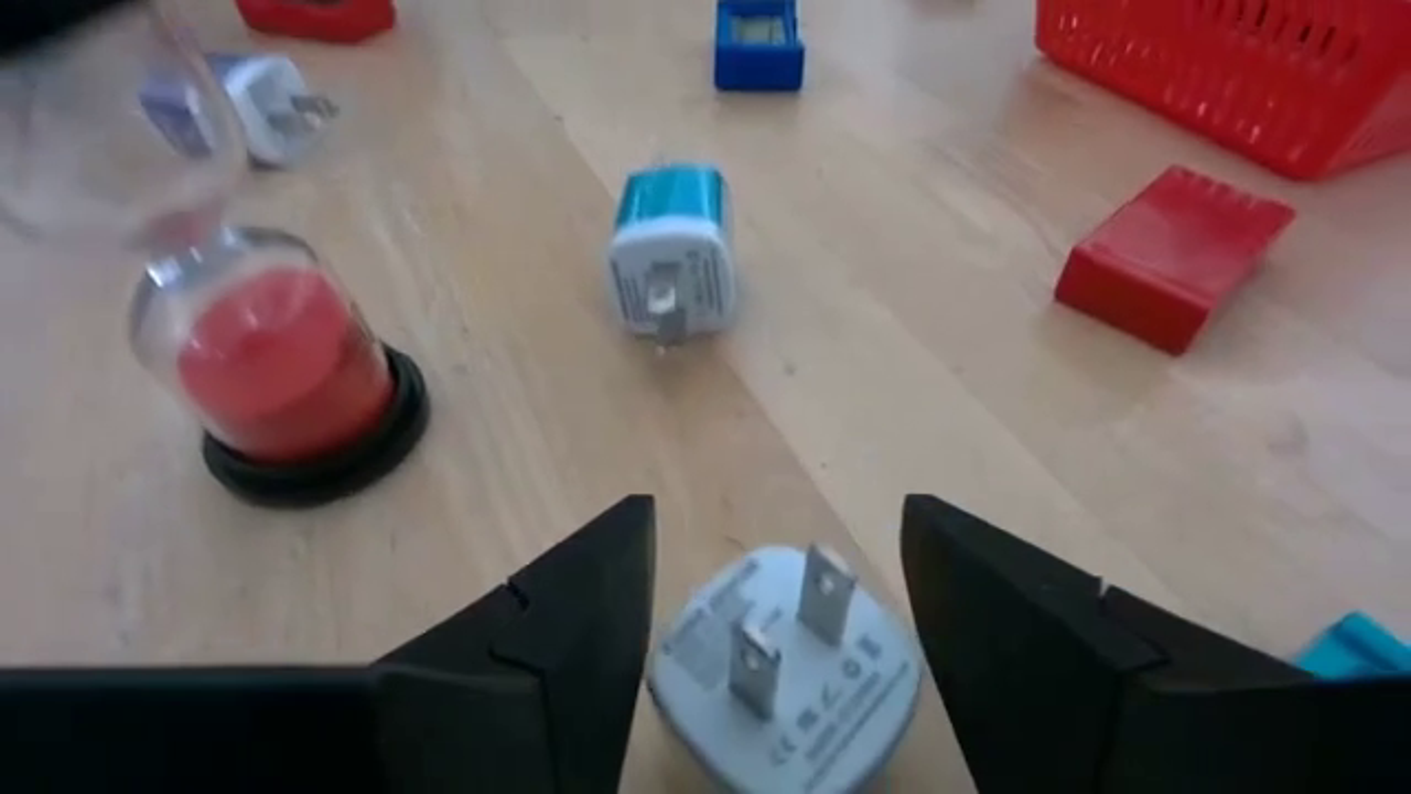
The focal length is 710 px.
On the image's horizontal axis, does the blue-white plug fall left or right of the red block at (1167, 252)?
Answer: Left
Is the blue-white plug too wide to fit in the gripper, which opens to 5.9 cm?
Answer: No
